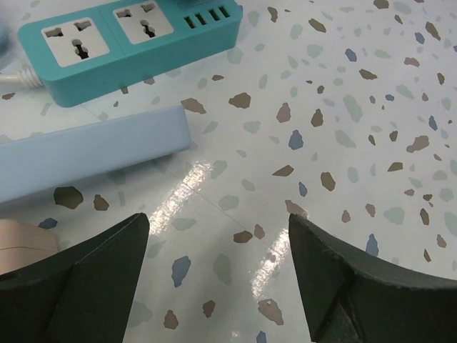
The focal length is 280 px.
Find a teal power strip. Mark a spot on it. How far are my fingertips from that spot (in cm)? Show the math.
Where the fingertips would meet: at (217, 219), depth ≈ 14.8 cm
Teal power strip: at (86, 53), depth ≈ 18.8 cm
Ahead = object depth - fingertip depth = 18.8 - 14.8 = 4.0 cm
Right of the fingertips ≈ -9.2 cm
Down from the fingertips ≈ -10.6 cm
Distance = √(ahead² + right² + down²) = √(4.0² + (-9.2)² + (-10.6)²) = 14.6 cm
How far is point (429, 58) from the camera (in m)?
0.299
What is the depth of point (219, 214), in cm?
20.0
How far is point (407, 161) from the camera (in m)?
0.248
